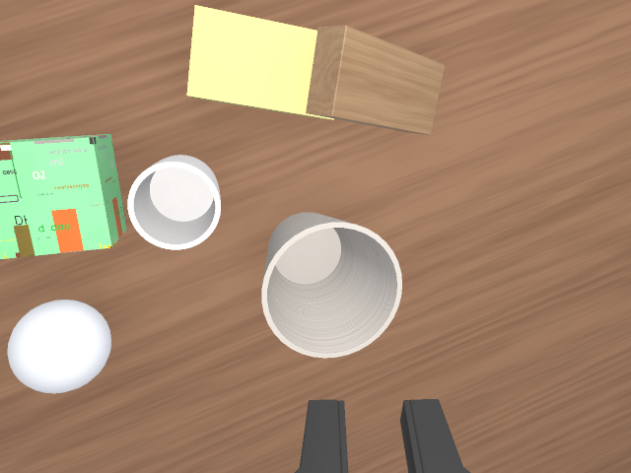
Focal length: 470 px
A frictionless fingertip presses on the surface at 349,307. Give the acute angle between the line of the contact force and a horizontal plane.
8°

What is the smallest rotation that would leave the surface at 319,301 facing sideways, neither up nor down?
8°

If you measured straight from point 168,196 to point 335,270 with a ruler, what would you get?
13 centimetres

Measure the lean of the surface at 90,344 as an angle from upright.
37°

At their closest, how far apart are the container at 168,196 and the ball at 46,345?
7 centimetres

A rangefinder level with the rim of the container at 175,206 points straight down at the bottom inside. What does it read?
5 centimetres

